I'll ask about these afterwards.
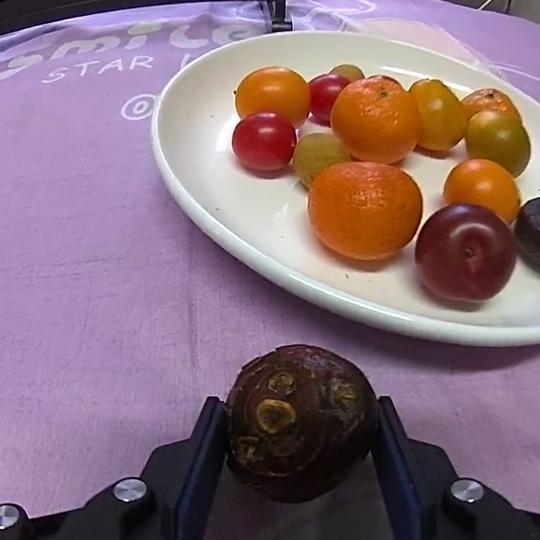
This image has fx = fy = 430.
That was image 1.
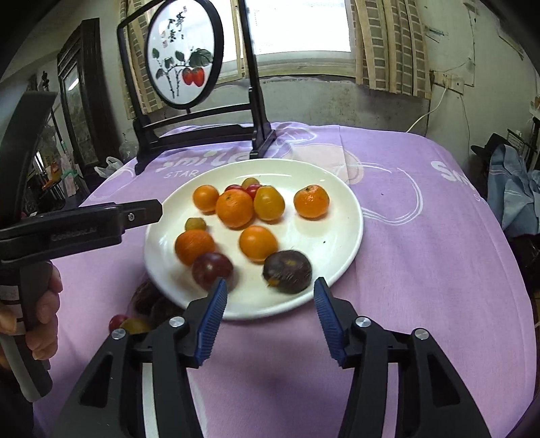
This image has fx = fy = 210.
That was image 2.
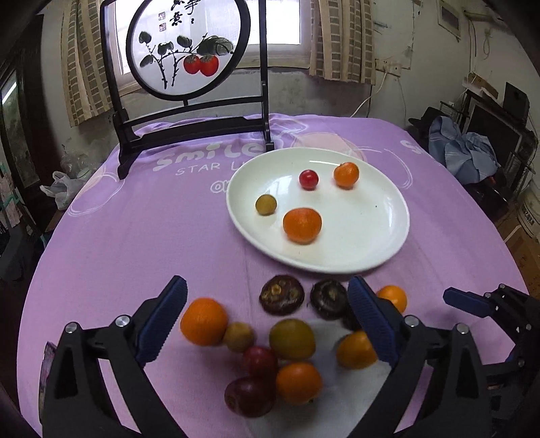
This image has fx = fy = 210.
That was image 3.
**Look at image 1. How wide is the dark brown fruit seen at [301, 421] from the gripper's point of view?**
3.9 cm

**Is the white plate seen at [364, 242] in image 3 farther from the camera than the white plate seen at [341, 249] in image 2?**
yes

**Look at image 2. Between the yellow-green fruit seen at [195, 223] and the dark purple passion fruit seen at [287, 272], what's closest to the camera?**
the dark purple passion fruit

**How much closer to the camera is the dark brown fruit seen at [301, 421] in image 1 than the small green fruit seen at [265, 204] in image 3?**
16.0 cm

